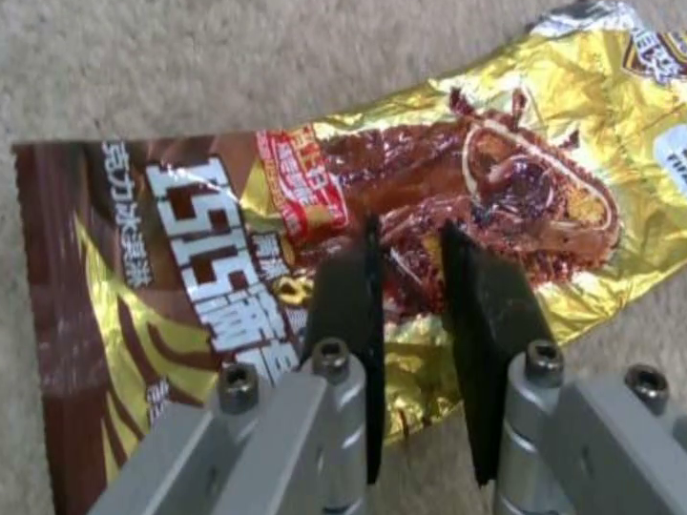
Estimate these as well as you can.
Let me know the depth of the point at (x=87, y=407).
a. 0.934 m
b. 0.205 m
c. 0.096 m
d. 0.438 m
c. 0.096 m
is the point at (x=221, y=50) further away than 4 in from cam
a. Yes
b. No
a. Yes
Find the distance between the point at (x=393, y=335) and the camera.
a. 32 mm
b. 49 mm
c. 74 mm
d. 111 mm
d. 111 mm
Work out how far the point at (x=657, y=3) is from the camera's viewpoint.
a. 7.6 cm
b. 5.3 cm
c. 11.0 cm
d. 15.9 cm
d. 15.9 cm
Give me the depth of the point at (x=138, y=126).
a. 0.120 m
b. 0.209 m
a. 0.120 m
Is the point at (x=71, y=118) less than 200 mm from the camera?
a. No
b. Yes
b. Yes
